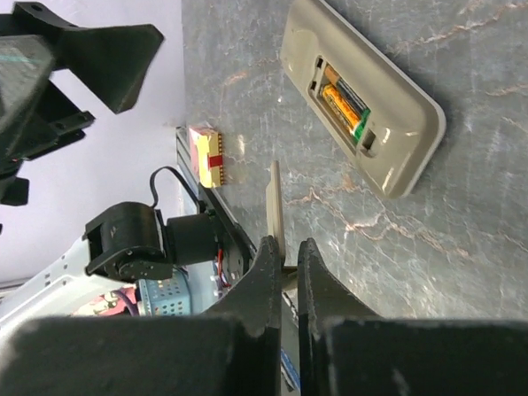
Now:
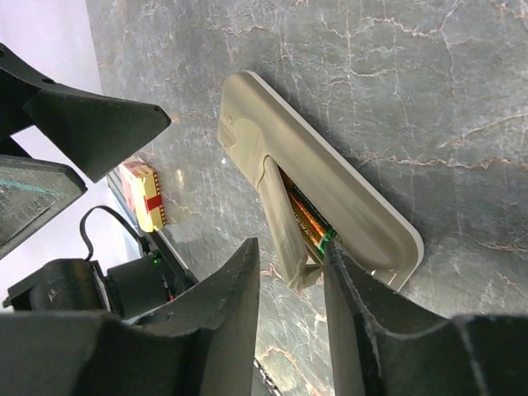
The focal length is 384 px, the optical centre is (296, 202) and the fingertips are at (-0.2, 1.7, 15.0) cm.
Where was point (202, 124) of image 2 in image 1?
[265, 70]
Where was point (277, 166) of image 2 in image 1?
[326, 63]
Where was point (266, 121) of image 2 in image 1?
[319, 27]
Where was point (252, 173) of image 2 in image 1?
[301, 80]
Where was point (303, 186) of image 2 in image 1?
[345, 76]
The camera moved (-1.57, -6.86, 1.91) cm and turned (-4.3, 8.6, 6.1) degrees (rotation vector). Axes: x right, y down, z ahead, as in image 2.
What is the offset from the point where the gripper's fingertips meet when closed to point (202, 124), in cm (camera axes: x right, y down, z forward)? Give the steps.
Match in image 1: (265, 70)
Lens distortion: small
With the camera's turn undone = (265, 70) rotated by (4.3, -8.6, -6.1) degrees = (188, 40)
Disparity in y = 40 - 124 = -84 px
Pixels from centre = 40 - 202 = -162 px
Depth = (focal length * move down - pixels from centre * move ahead) / disparity = (384 * (-6.86) - (-162) * 1.91) / (-84) = (-2634.24 - (-309.42)) / (-84) = -2324.82 / (-84) = 27.7 cm
Right of the camera = (x - centre x) * depth / focal length = (202 - 296) * 27.7 / 384 = -6.8 cm
Down from the camera = (y - centre y) * depth / focal length = (124 - 202) * 27.7 / 384 = -5.6 cm
From the fingertips = (right, down, depth) - fingertips = (-6.8, -5.6, 27.7) - (-0.2, 1.7, 15.0) = (-6.6, -7.3, 12.7) cm
Between the fingers? no
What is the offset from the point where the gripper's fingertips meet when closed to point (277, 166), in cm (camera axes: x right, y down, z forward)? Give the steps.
Match in image 1: (326, 63)
Lens distortion: small
With the camera's turn undone = (326, 63) rotated by (4.3, -8.6, -6.1) degrees = (251, 30)
Disparity in y = 30 - 166 = -136 px
Pixels from centre = 30 - 202 = -172 px
Depth = (focal length * move down - pixels from centre * move ahead) / disparity = (384 * (-6.86) - (-172) * 1.91) / (-136) = (-2634.24 - (-328.52)) / (-136) = -2305.72 / (-136) = 17.0 cm
Right of the camera = (x - centre x) * depth / focal length = (277 - 296) * 17.0 / 384 = -0.8 cm
Down from the camera = (y - centre y) * depth / focal length = (166 - 202) * 17.0 / 384 = -1.6 cm
From the fingertips = (right, down, depth) - fingertips = (-0.8, -1.6, 17.0) - (-0.2, 1.7, 15.0) = (-0.6, -3.3, 2.0) cm
Between the fingers? no
